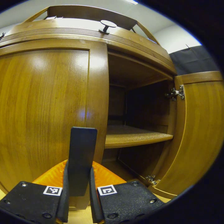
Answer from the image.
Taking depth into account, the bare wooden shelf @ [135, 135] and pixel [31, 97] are 27.6 cm apart.
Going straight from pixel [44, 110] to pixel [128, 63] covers 22.9 cm.
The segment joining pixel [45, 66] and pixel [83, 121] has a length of 11.7 cm.
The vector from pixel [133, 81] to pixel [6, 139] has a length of 47.0 cm.
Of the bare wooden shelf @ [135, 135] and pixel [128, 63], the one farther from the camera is the bare wooden shelf @ [135, 135].
